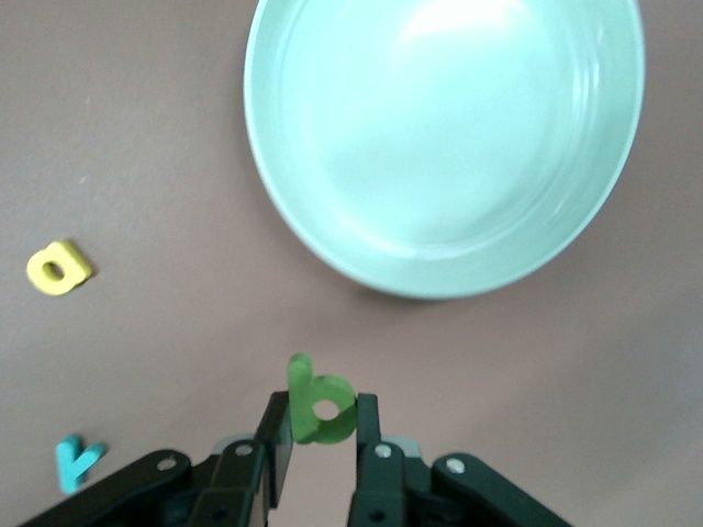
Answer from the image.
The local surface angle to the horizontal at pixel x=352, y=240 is 37°.
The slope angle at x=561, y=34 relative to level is 21°.
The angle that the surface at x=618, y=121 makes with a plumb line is 48°.
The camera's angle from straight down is 15°.
